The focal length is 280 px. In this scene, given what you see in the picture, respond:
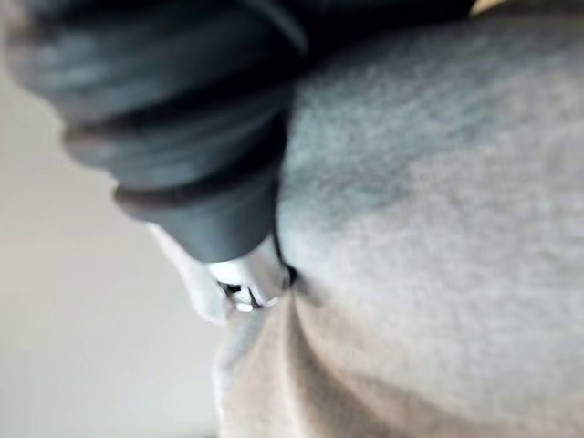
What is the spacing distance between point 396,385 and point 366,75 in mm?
90

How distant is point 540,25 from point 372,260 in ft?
0.232

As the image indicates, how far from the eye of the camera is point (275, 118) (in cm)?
8.1

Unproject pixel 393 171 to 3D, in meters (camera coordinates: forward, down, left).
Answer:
(0.078, -0.017, -0.031)

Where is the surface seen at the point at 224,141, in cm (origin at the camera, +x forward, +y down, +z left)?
(6.7, -2.2, 1.5)

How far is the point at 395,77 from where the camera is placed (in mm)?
79

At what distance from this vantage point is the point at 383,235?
75 millimetres

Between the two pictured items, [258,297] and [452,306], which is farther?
[258,297]

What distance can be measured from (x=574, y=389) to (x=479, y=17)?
9.0cm

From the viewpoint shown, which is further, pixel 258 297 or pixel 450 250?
pixel 258 297

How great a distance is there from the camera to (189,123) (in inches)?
2.37

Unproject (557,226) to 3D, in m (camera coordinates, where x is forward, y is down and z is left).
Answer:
(0.063, -0.001, -0.063)

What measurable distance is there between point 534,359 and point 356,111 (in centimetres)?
7.8

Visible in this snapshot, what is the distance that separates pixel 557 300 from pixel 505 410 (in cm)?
3.1

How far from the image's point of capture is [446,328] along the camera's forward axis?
0.232 feet

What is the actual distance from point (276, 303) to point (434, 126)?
0.250 ft

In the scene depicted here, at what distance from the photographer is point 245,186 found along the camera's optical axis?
74mm

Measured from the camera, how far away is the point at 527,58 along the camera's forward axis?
6.5cm

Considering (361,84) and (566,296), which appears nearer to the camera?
(566,296)

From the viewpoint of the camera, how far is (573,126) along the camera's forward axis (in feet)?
0.209

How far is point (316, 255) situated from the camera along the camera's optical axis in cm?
8.6
